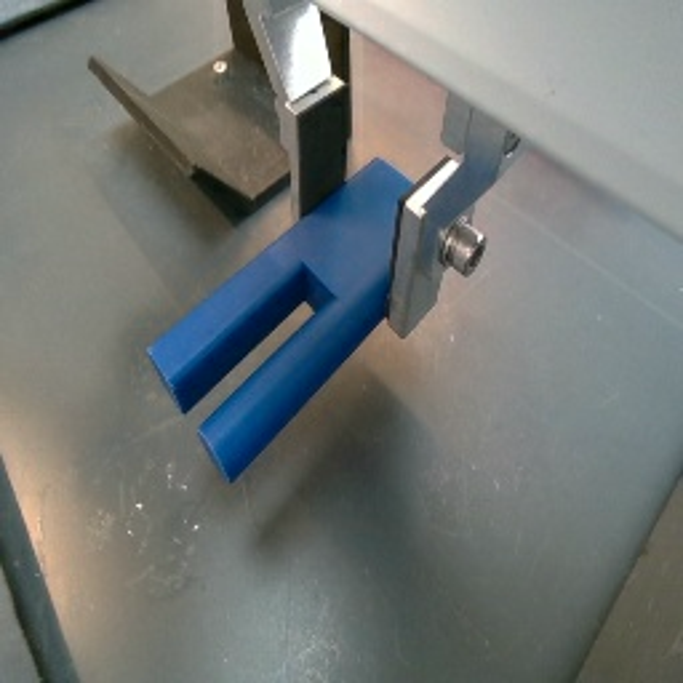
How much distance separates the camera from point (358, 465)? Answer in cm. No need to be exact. 16 centimetres
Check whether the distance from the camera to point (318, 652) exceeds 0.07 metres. yes
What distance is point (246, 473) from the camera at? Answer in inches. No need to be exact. 6 inches
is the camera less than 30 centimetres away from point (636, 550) yes
